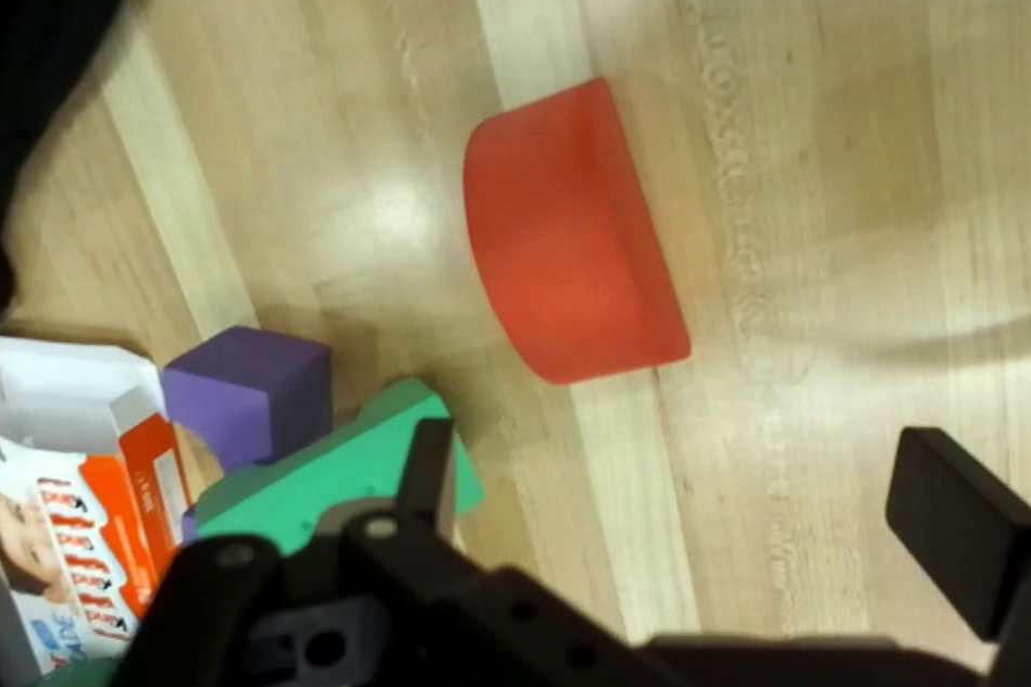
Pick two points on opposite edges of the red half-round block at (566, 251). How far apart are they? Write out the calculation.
Physical size ≈ 7.4 cm
Endpoints: (521, 106), (606, 376)
Size in the image = √((606 − 521)² + (376 − 106)²) = 283 px
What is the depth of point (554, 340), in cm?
20.0
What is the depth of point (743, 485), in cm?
24.3
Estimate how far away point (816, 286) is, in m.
0.213
